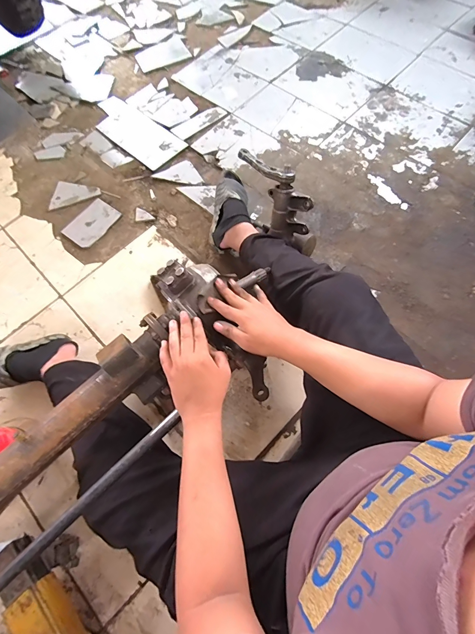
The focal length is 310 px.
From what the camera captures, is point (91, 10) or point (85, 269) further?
point (91, 10)

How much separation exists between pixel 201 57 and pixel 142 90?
0.320 metres

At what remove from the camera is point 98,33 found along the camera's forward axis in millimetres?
1434

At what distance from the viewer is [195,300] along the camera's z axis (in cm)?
59.1

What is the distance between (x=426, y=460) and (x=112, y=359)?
494 millimetres

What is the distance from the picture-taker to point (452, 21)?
1.331 meters

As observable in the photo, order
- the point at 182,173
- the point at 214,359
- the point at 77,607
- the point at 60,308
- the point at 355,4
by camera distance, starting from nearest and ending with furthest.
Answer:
1. the point at 214,359
2. the point at 77,607
3. the point at 60,308
4. the point at 182,173
5. the point at 355,4

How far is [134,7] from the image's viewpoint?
1.495m

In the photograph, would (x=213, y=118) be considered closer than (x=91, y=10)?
Yes

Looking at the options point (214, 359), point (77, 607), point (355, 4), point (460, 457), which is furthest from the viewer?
point (355, 4)

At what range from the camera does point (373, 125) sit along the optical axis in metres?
1.200

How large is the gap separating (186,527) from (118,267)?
0.836 m

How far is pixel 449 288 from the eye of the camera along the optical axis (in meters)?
0.933

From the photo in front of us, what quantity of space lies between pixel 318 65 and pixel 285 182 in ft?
3.026

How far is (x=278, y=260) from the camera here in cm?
77.6

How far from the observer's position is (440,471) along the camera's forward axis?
288 mm

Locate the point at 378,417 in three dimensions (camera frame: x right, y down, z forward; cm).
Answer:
(22.4, 15.9, 49.3)

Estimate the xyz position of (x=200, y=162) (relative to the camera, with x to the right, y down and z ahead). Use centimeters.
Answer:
(-14.1, -58.8, 118.7)

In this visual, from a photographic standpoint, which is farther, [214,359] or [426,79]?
[426,79]

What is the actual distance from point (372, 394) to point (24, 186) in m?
1.331

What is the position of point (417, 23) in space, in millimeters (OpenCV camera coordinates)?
(804, -1312, 1391)

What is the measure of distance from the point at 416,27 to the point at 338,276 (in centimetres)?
150.2

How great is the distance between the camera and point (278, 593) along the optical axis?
16.29 inches
